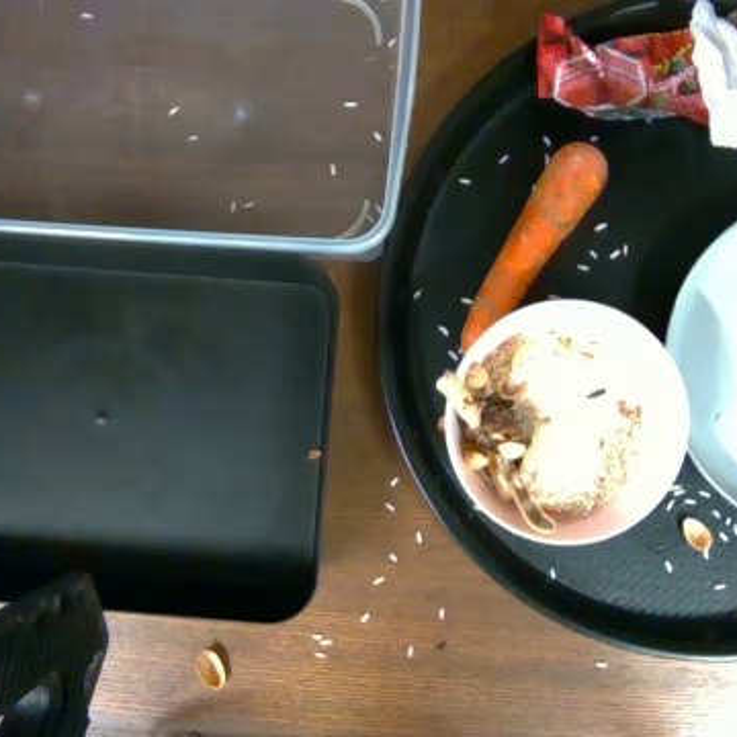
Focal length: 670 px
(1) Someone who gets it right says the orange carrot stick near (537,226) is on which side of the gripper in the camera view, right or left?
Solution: right
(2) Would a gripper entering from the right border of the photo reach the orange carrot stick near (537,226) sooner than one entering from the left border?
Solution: yes
